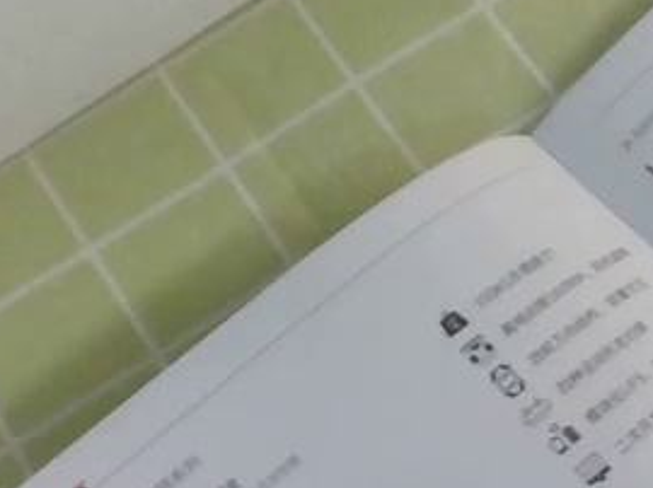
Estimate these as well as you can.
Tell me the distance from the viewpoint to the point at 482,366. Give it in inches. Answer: 17.0 in
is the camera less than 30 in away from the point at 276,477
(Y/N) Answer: Y
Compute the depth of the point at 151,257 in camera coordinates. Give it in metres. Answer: 0.470 m
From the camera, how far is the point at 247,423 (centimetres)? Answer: 43.6 cm
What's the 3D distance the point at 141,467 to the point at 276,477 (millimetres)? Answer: 41 mm
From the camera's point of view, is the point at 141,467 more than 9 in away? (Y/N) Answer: Y
